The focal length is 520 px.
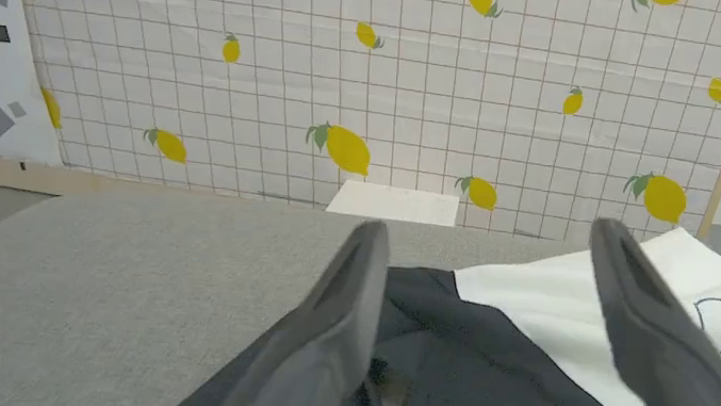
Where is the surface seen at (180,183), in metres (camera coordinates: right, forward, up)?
(-0.340, 1.091, 0.038)

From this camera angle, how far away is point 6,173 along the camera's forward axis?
1199mm

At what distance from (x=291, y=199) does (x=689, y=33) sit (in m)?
0.765

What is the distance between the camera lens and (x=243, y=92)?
97.8 centimetres

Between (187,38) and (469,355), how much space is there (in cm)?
83.6

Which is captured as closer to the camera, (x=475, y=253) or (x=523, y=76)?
(x=475, y=253)

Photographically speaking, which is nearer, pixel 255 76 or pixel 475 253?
pixel 475 253

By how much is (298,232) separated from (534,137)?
0.575 m

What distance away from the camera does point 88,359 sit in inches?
12.52

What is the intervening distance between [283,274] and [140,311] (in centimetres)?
8.9

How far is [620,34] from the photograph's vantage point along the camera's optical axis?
0.761 meters

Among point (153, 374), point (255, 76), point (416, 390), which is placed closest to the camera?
point (416, 390)

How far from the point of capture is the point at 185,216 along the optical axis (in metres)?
0.466

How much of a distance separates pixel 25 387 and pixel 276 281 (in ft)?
0.470

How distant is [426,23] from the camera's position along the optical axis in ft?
2.746

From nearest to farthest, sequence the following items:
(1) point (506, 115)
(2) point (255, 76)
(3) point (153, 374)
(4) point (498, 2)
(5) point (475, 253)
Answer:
1. (3) point (153, 374)
2. (5) point (475, 253)
3. (4) point (498, 2)
4. (1) point (506, 115)
5. (2) point (255, 76)

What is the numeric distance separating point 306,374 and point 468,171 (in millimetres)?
888

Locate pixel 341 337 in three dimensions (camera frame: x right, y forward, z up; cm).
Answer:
(-0.3, 8.4, -2.1)

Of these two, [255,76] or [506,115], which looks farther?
[255,76]

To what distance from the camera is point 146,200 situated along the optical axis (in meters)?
0.497

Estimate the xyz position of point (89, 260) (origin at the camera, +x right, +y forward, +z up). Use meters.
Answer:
(-0.187, 0.408, -0.040)

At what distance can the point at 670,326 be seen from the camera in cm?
7.1

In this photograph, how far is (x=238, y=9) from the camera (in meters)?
0.908
